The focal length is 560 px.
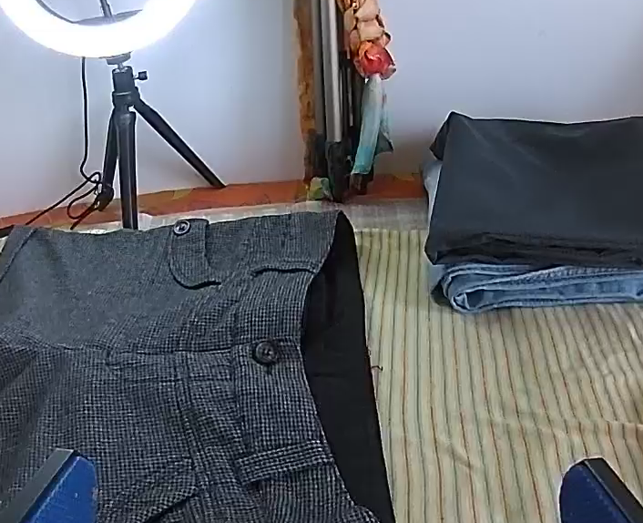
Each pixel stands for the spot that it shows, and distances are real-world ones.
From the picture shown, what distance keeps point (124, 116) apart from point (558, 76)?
50.1cm

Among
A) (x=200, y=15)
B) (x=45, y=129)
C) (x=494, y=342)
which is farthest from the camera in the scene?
(x=45, y=129)

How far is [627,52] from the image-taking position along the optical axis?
22.91 inches

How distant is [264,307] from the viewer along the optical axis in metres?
0.402

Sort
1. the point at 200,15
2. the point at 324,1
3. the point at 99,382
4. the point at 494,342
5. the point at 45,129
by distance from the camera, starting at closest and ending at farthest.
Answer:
the point at 99,382, the point at 494,342, the point at 324,1, the point at 200,15, the point at 45,129

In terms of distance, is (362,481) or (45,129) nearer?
(362,481)

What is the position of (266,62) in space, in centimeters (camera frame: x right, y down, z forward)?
(-6.3, -23.0, 61.9)

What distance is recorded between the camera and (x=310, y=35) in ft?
1.906

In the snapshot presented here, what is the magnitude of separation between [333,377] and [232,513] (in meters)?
0.120

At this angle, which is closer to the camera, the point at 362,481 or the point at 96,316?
the point at 362,481

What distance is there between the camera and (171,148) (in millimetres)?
684

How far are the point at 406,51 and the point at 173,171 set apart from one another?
1.067 feet

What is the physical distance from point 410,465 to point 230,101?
48.4 cm

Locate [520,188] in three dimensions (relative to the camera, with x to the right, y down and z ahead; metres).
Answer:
(0.168, -0.064, 0.456)

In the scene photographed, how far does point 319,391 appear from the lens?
35.4cm

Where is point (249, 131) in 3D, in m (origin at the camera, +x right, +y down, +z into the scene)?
(-0.087, -0.157, 0.666)

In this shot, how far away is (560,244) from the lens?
389mm

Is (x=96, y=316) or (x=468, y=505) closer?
(x=468, y=505)

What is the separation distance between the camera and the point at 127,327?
0.410m

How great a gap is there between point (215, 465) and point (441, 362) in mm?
170

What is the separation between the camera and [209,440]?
324 mm

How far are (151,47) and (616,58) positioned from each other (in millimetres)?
556

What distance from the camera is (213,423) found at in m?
0.330
